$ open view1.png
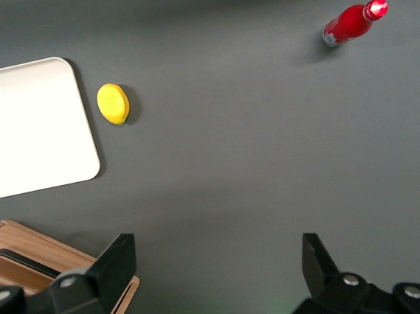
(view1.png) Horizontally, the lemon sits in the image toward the left.
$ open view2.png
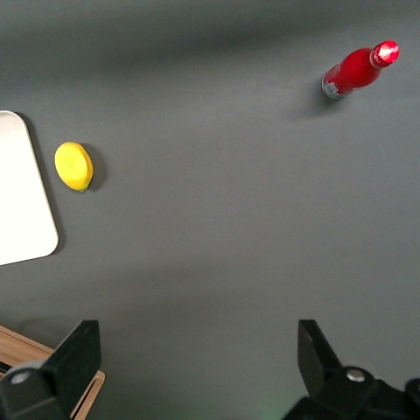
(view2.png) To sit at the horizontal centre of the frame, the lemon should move right.
